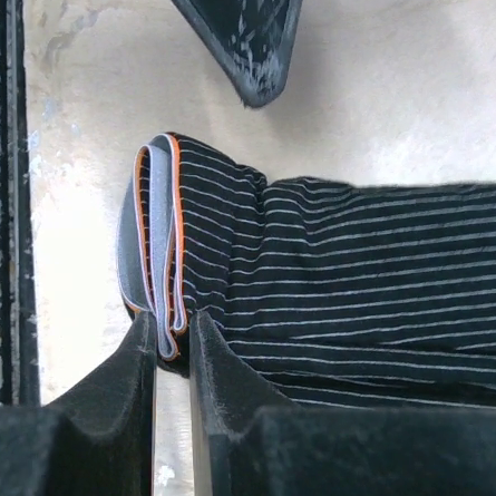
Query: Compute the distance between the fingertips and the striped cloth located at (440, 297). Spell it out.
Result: ten centimetres
